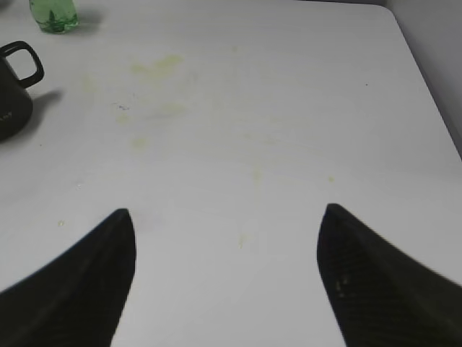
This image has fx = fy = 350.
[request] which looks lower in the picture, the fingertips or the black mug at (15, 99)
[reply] the fingertips
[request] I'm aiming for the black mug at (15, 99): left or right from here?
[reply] left
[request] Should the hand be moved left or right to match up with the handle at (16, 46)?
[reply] left
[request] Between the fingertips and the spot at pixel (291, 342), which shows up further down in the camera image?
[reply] the spot at pixel (291, 342)
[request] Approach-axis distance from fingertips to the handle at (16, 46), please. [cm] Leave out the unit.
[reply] 30.9
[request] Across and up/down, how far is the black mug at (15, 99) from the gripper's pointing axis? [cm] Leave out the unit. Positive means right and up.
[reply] -22.7, -2.7
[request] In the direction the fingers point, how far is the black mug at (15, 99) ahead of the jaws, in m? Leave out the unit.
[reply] 0.288
